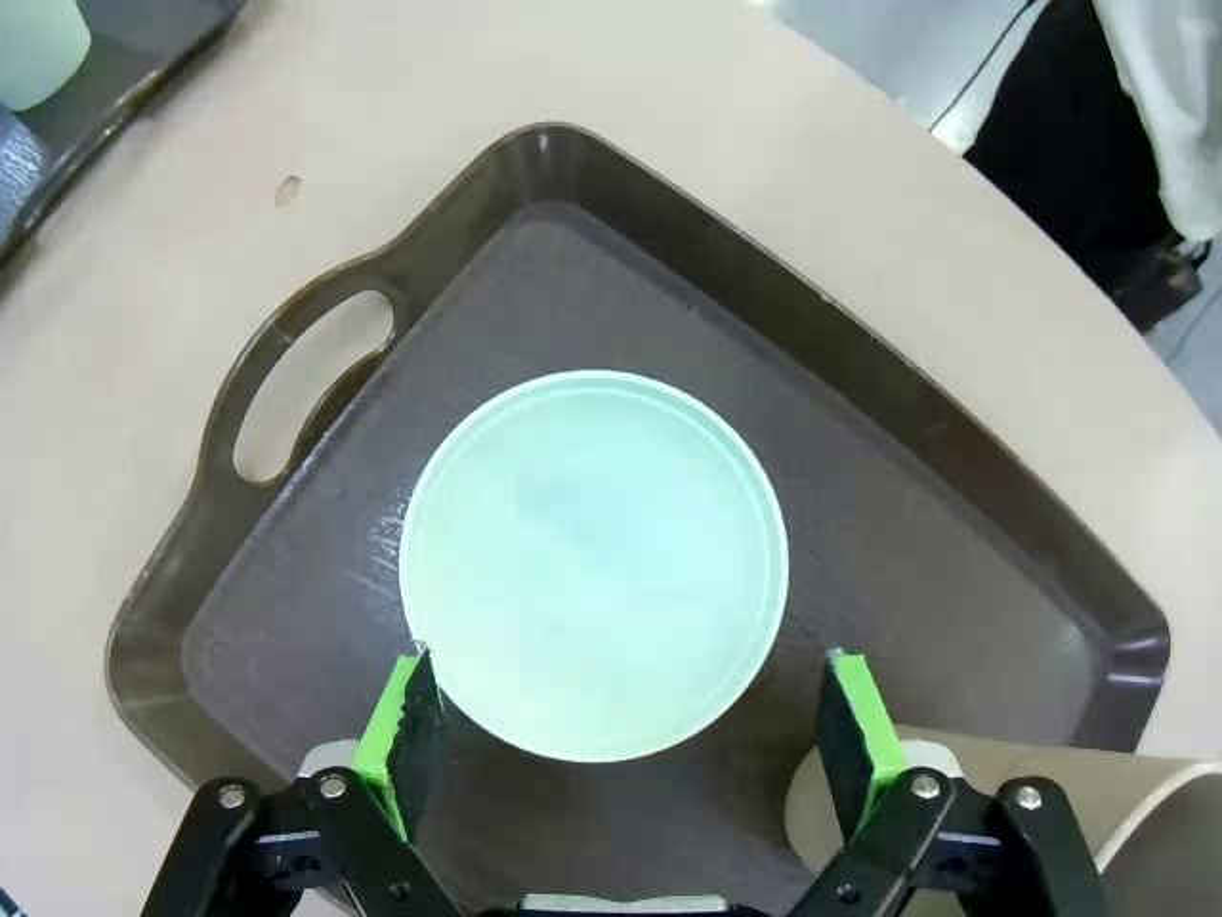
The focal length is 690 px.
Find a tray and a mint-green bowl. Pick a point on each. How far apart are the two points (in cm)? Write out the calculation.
Tray: pixel (558, 258), depth ≈ 26.4 cm
Mint-green bowl: pixel (541, 524), depth ≈ 21.7 cm
Gap across the image ≈ 10.1 cm
Depth gap = 26.4 - 21.7 = 4.7 cm
Straight-line distance = sqrt(gap across the image^2 + depth gap^2) = sqrt(10.1^2 + 4.7^2) = 11.1 cm
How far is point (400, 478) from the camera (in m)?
0.244
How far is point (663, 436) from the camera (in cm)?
20.9
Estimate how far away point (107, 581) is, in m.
0.223
